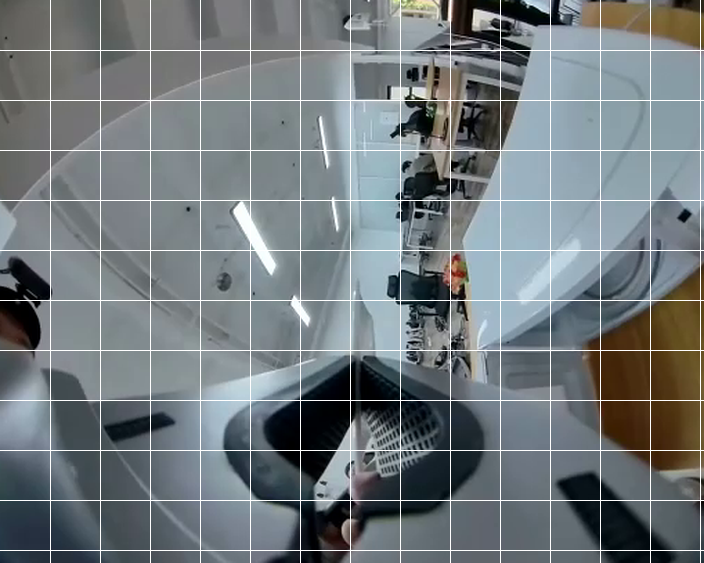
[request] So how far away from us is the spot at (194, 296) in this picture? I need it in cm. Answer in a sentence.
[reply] From where the picture was taken, the spot at (194, 296) is about 251 cm away.
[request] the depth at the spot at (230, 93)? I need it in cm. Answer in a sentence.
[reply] Relative to the camera, the spot at (230, 93) sits at a depth of 199 cm.
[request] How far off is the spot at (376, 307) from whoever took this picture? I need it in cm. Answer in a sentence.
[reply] The spot at (376, 307) sits 547 cm from the camera.
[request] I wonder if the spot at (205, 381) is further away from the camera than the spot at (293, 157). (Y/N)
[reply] N.
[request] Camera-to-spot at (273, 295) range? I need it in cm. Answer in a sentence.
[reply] The spot at (273, 295) sits 444 cm from the camera.
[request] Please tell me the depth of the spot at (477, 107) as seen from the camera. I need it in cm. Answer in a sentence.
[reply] From the lens, the spot at (477, 107) is about 212 cm away.
